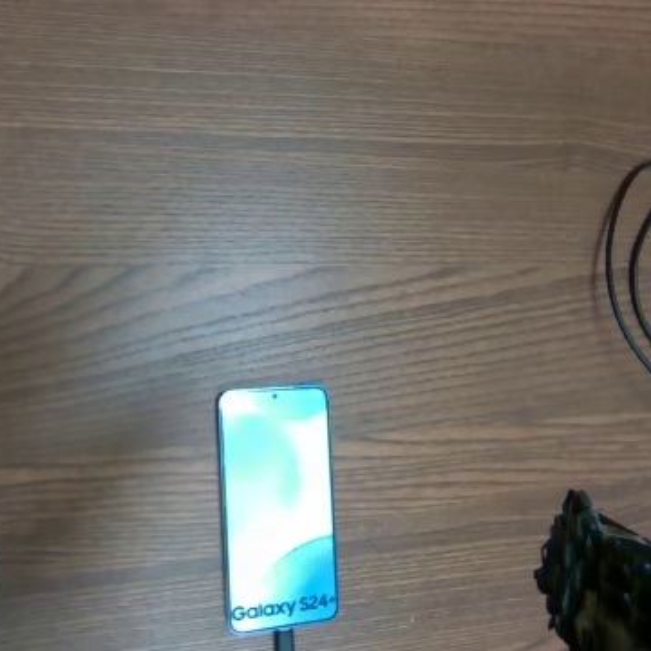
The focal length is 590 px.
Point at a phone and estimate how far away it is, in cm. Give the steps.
Location: (268, 541)
Opposite edges: (222, 521), (335, 515)
Apparent span = √((335 - 222)² + (521 - 515)²) = 113 px
True span ≈ 7.7 cm
Depth = focal length × true span / apparent span = 590 × 7.7 / 113 = 40.2 cm
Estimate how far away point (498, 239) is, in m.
0.455
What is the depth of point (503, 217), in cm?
45.7
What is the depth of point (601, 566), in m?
0.085
